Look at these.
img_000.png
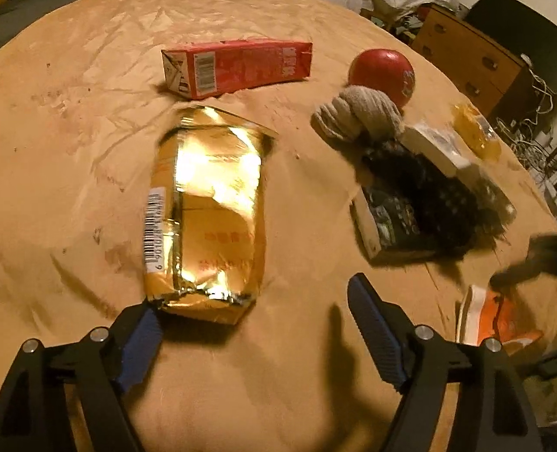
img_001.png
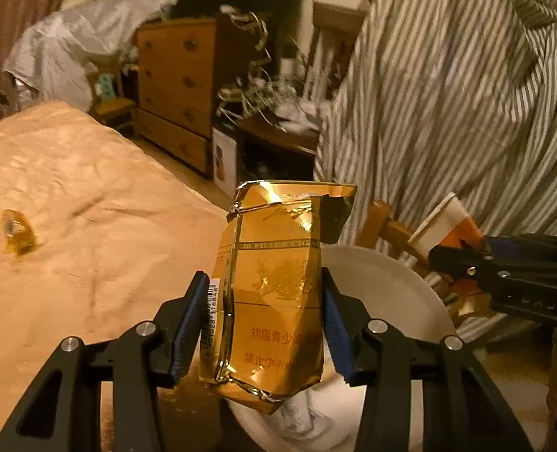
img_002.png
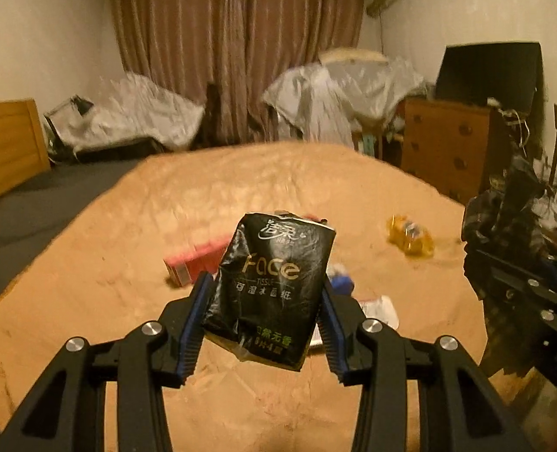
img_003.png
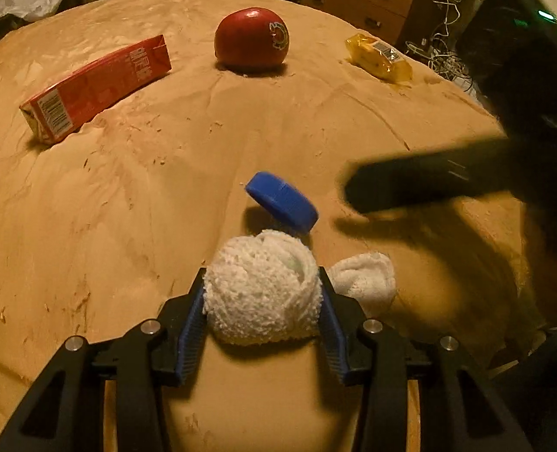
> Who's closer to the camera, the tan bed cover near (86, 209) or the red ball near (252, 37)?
the tan bed cover
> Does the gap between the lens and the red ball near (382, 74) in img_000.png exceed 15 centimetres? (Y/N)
Y
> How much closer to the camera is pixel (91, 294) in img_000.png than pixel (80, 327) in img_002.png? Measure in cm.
18.4 centimetres
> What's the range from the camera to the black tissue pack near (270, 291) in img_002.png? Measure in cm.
10.4 centimetres
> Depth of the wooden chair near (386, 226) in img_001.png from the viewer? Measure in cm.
41.1 centimetres
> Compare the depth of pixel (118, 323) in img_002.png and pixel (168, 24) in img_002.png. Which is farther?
pixel (168, 24) in img_002.png
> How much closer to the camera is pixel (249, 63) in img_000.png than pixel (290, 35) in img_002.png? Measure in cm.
200.9 centimetres
